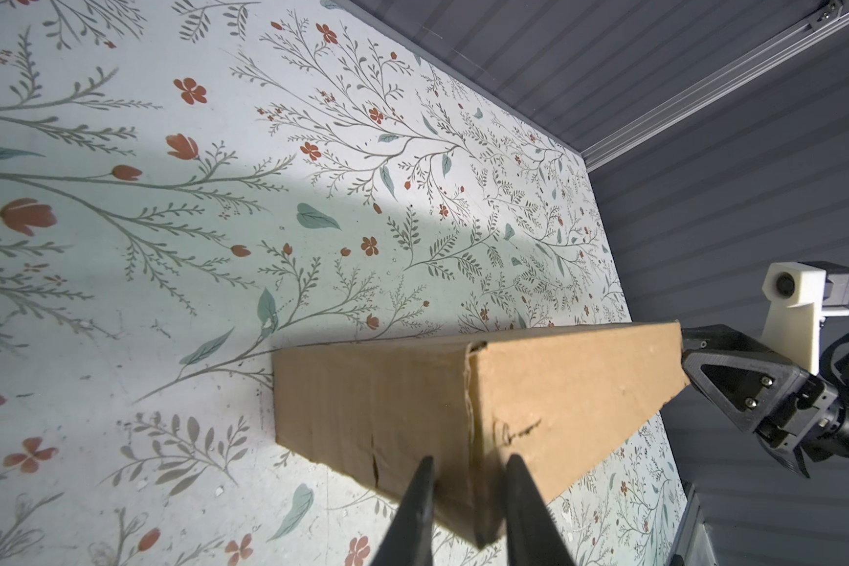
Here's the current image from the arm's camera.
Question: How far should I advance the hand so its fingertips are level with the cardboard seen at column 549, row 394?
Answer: roughly 0.025 metres

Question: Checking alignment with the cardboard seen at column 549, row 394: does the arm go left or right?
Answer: right

